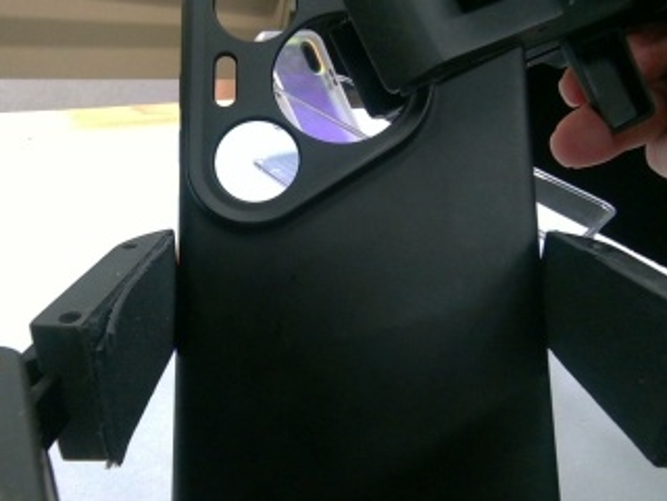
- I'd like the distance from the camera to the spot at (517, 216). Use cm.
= 9.3
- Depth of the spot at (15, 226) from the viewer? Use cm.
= 25.3
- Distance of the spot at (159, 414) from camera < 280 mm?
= yep
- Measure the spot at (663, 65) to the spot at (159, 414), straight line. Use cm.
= 21.1
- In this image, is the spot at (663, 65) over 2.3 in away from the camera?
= yep
